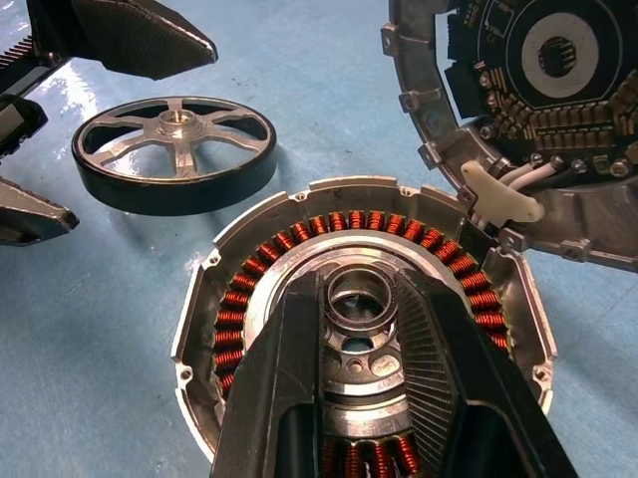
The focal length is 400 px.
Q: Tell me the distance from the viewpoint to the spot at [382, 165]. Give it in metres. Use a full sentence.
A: The spot at [382, 165] has a depth from the camera of 0.179 metres.
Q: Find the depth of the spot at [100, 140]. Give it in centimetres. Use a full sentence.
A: The distance between the lens and the spot at [100, 140] is 17.5 centimetres.
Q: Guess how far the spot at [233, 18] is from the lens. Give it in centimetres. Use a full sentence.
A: The camera sees the spot at [233, 18] at a depth of 29.4 centimetres.
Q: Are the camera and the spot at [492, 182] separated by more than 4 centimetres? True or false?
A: true
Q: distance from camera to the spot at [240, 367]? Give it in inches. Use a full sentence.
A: The z-distance from the camera to the spot at [240, 367] is 2.6 inches.
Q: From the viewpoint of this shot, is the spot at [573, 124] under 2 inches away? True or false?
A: false
